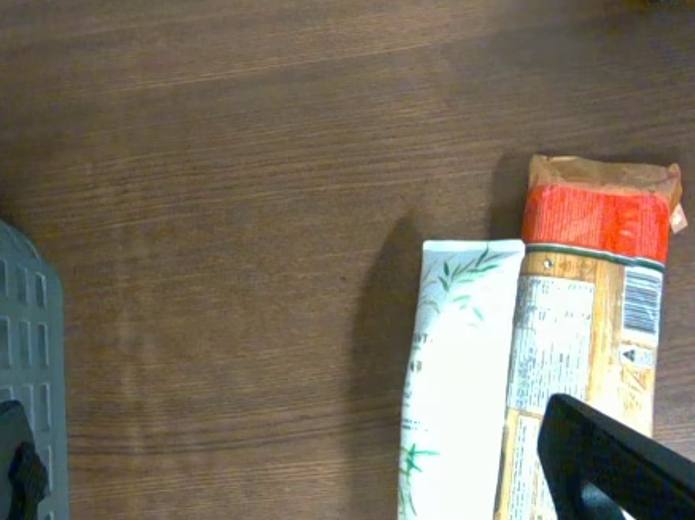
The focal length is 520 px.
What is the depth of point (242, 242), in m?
0.37
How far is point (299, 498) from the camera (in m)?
0.33
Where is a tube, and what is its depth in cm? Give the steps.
Location: (455, 384)
Endpoints: (405, 378), (505, 389)
Size in the image = sqrt((505 - 405)^2 + (389 - 378)^2) = 101 px
True size: about 5.7 cm
Distance = focal length * true size / size in the image = 520 * 5.7 / 101 = 29.3 cm
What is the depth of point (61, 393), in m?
0.36
